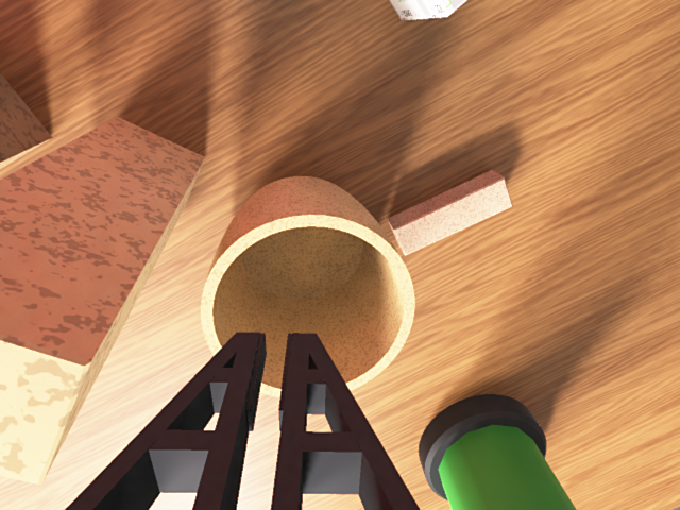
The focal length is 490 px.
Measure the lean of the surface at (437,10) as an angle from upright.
Approximately 1°
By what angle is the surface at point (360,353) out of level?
Approximately 89°
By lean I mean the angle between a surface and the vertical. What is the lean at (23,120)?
Approximately 0°
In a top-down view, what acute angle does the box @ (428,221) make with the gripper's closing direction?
Approximately 26°
